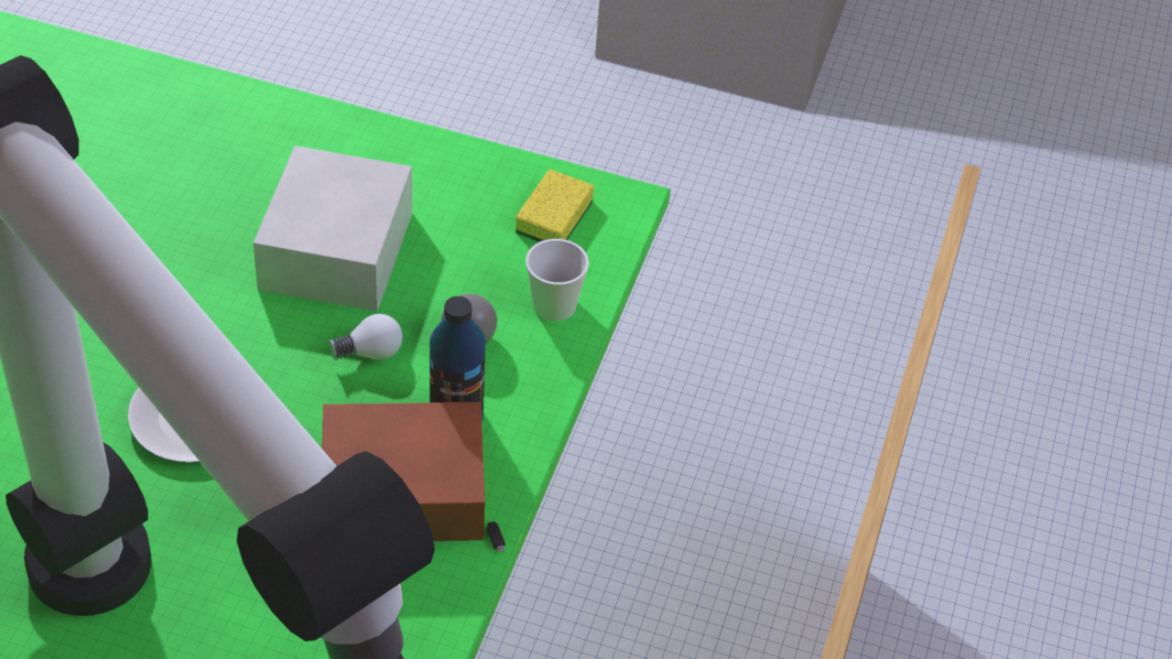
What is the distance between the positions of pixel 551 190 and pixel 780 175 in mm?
1158

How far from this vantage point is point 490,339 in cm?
240.0

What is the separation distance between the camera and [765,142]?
3.70 metres

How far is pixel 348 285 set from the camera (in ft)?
7.96

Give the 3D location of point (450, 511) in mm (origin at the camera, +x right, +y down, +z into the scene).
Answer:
(-146, 196, 2193)

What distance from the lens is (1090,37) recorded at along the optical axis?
12.970ft

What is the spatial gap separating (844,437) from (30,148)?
6.031 feet

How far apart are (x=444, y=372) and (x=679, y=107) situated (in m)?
1.60

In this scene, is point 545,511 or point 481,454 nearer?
point 481,454

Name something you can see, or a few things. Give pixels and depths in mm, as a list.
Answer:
- box (333, 228): 2428 mm
- bottle (457, 356): 2230 mm

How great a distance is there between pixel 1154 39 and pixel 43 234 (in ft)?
9.30

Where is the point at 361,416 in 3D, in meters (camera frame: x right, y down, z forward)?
(-0.249, 0.097, 2.254)

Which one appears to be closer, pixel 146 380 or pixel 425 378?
pixel 146 380

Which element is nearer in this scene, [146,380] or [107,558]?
[146,380]

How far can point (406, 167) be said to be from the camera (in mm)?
2504

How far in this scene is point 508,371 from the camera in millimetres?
2402

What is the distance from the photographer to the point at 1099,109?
3816 millimetres

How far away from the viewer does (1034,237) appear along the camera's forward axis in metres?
3.58
